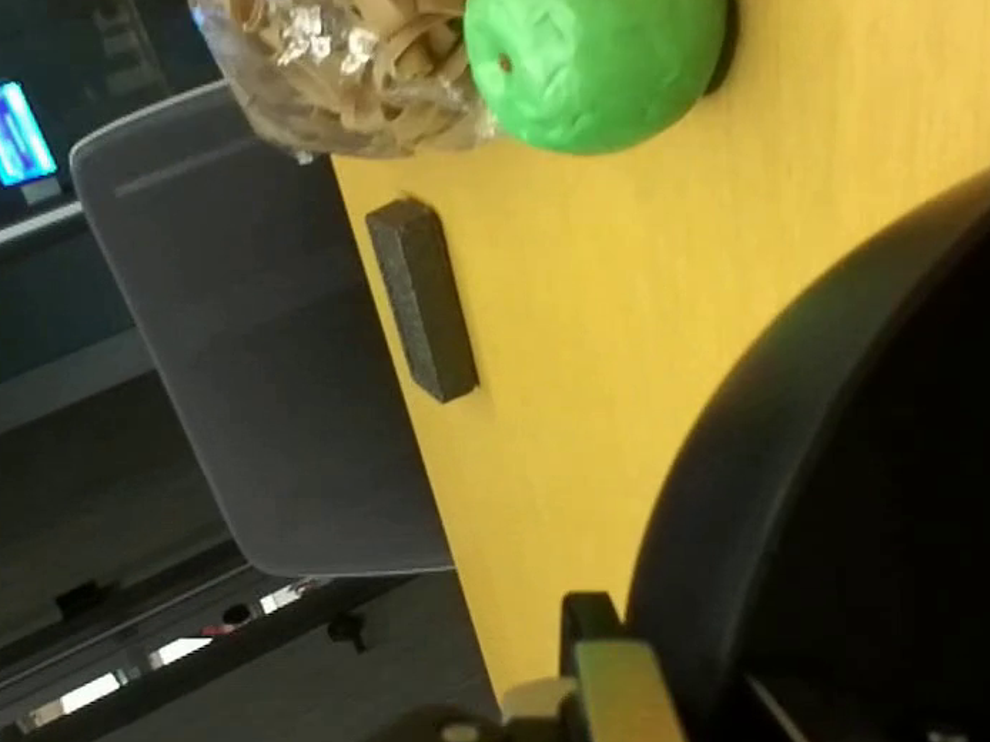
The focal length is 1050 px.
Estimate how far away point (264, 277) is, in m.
0.922
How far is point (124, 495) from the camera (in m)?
3.410
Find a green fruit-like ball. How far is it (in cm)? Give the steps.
Location: (589, 62)
Endpoints: (472, 74), (712, 74)
Apparent span = 712 - 472 = 240 px
True span: about 7.9 cm
Depth = focal length * true span / apparent span = 1050 * 7.9 / 240 = 34.6 cm
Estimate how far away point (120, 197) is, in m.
0.855
